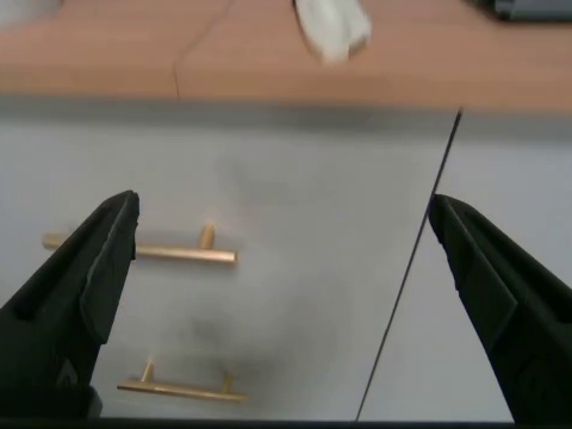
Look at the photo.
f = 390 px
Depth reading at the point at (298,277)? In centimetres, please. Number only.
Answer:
38.0
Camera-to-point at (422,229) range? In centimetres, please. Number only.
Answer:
33.0
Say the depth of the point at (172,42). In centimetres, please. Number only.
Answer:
23.5
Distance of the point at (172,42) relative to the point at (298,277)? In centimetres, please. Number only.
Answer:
23.6
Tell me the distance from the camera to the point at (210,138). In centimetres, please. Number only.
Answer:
26.6
